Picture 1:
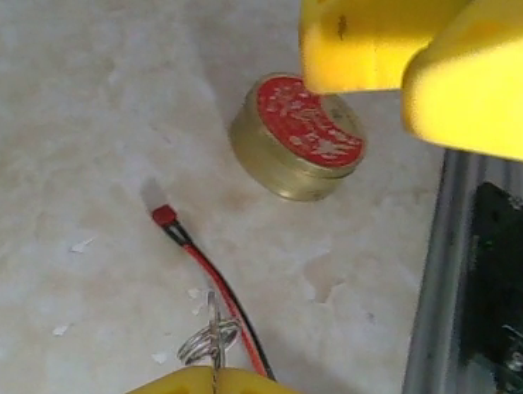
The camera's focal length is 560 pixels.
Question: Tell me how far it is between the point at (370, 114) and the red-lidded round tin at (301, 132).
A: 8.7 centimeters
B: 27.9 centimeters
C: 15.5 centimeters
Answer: C

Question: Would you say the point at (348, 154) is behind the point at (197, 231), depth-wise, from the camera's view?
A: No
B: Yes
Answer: B

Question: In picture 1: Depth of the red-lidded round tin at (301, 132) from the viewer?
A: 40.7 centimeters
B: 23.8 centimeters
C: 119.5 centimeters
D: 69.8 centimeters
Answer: A

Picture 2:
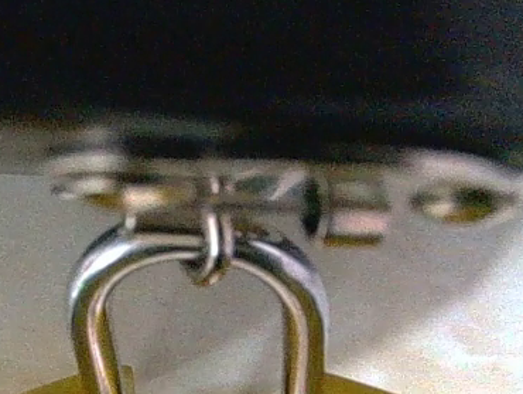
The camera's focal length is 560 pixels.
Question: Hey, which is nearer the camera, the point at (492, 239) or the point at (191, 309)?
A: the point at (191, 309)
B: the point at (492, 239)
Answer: A

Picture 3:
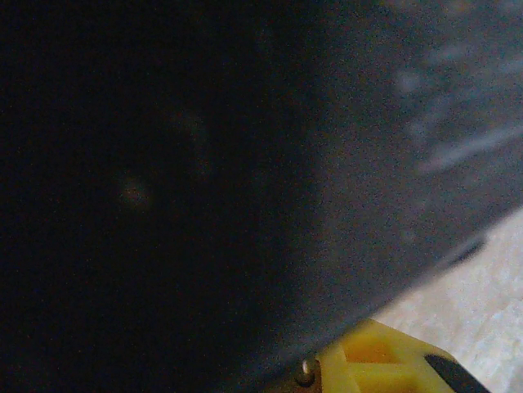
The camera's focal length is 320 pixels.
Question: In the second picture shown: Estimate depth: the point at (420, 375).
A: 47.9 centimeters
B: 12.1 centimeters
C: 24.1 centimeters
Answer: B

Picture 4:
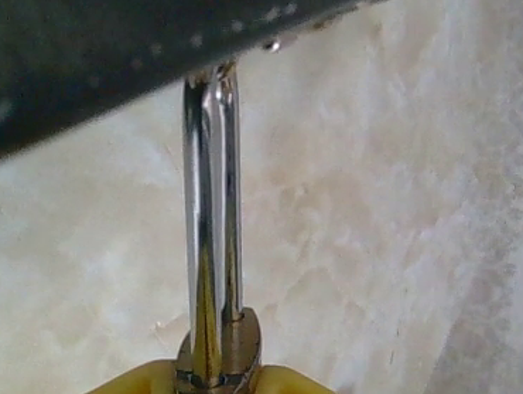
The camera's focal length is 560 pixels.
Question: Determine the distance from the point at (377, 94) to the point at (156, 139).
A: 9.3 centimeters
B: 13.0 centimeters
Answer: B

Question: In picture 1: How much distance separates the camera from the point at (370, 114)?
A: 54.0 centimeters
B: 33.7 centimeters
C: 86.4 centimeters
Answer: A

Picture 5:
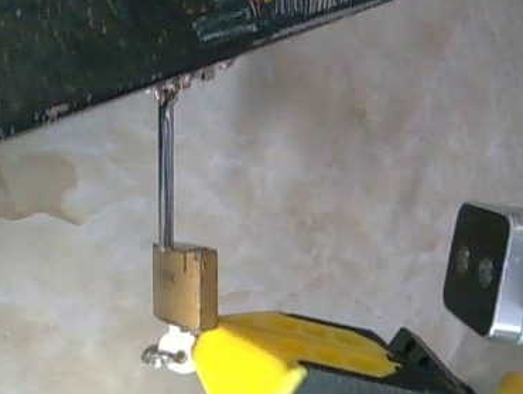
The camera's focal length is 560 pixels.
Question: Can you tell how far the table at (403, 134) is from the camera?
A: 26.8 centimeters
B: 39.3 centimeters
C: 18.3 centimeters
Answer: B

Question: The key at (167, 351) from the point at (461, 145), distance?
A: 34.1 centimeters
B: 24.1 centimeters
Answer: A

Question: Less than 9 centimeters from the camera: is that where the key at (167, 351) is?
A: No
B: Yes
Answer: A

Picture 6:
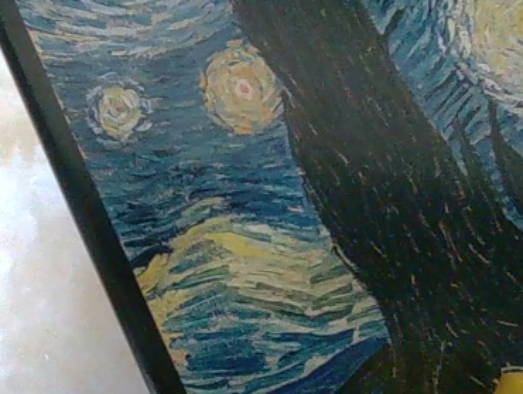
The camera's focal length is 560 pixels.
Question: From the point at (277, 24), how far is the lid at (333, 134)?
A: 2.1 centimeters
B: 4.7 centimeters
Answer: A

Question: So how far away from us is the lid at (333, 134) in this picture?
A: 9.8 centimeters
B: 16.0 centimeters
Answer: A

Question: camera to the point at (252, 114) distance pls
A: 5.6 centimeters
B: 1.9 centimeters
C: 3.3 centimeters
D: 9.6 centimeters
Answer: D

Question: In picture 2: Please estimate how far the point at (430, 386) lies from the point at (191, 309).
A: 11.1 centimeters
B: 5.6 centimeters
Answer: B

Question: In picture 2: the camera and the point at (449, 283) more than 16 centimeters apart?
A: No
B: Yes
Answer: A

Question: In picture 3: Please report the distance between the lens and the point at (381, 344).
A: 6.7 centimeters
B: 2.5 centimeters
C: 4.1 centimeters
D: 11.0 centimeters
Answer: A

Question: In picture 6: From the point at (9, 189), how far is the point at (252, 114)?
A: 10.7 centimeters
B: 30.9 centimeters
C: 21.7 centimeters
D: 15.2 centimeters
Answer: A

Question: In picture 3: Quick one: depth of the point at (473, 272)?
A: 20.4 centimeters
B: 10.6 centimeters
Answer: A

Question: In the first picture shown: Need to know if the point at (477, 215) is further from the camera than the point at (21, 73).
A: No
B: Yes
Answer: B

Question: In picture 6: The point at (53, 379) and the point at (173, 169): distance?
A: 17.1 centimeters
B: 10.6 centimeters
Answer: B

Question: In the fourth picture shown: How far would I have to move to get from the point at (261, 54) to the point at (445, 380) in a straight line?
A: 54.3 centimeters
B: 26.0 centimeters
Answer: B

